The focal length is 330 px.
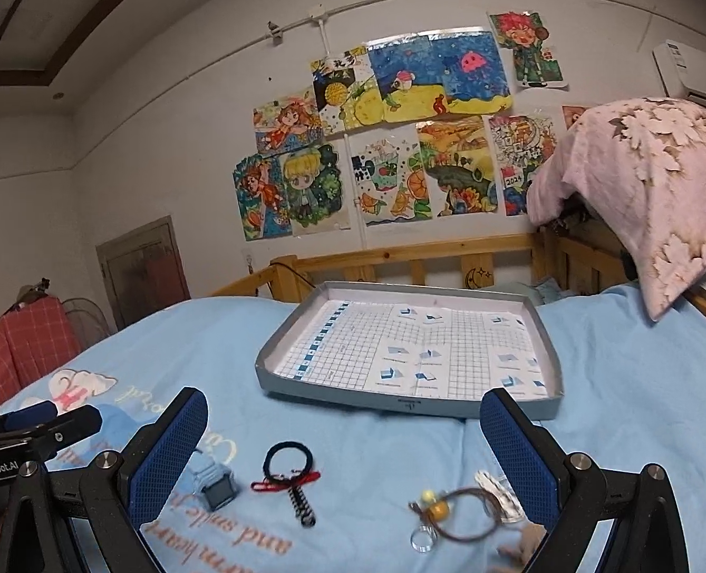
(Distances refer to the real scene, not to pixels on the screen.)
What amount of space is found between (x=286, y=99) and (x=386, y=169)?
20.57 inches

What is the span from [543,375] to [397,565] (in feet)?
0.894

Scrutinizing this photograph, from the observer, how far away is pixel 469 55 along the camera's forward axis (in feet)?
3.025

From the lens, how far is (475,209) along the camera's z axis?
1.095 m

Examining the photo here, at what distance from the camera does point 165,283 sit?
1.630 metres

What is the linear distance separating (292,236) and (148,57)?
150.3 centimetres

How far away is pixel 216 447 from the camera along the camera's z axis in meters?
0.297

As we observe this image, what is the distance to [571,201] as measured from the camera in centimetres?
68.6

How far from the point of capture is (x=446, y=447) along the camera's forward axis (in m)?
0.272

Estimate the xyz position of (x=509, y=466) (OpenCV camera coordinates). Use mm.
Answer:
(47, 53, 78)

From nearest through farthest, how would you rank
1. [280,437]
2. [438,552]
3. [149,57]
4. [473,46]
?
[438,552]
[280,437]
[473,46]
[149,57]

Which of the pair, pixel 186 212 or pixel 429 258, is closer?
pixel 429 258

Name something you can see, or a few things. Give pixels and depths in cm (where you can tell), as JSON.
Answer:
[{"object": "red bow", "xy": [304, 479], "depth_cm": 25.6}, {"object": "grey shallow tray", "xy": [407, 406], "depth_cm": 30.7}, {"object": "red checked cloth", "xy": [17, 343]}, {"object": "wooden bed rail", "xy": [418, 258], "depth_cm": 115.8}, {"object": "pink flowered blanket", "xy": [655, 179]}]

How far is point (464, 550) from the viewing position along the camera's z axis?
0.159 meters

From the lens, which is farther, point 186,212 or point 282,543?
point 186,212

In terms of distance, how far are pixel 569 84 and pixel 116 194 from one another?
7.944 feet

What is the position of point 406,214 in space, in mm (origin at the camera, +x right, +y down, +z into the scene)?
(198, -268, 1173)

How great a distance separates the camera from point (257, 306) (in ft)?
1.732
